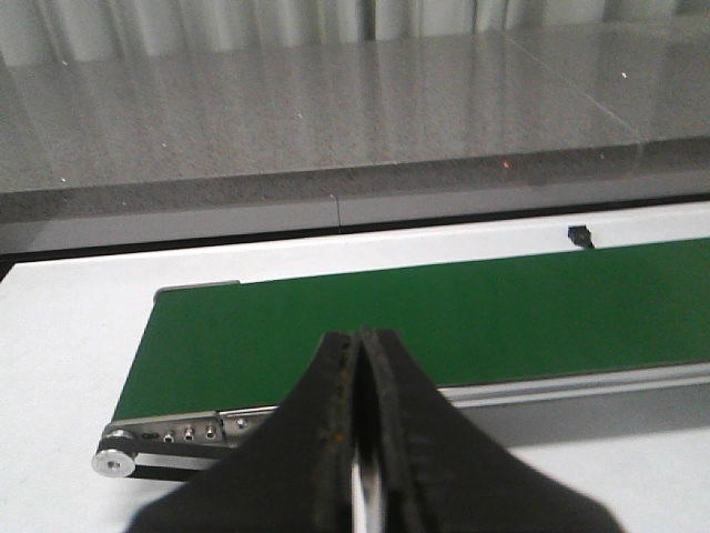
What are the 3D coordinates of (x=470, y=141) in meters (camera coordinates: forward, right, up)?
(0.685, 0.145, 0.126)

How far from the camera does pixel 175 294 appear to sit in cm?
50.3

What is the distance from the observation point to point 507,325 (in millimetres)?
437

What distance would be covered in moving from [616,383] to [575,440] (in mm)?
63

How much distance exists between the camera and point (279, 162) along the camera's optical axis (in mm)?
666

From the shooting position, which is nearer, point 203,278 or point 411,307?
point 411,307

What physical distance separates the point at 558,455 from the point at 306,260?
1.157 feet

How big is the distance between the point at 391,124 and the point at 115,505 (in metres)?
0.545

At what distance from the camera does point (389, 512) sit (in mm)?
68

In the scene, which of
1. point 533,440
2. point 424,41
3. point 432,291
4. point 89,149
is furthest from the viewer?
point 424,41

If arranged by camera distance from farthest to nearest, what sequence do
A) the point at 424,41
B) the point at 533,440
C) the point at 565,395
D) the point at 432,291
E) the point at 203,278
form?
the point at 424,41 → the point at 203,278 → the point at 432,291 → the point at 533,440 → the point at 565,395

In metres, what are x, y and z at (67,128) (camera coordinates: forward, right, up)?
(0.820, -0.431, 0.170)

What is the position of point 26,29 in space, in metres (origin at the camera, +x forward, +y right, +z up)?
(1.113, -0.670, 0.431)

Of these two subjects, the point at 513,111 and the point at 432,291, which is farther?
the point at 513,111

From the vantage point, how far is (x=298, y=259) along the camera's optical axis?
26.06 inches

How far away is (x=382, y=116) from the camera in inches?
30.82

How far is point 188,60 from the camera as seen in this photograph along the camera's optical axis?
3.732 ft

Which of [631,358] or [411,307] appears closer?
[631,358]

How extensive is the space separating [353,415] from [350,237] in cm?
60.2

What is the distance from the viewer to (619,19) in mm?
1220

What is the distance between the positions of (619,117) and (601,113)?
2.3 cm

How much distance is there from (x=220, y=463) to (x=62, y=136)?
849mm

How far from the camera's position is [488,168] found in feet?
2.156
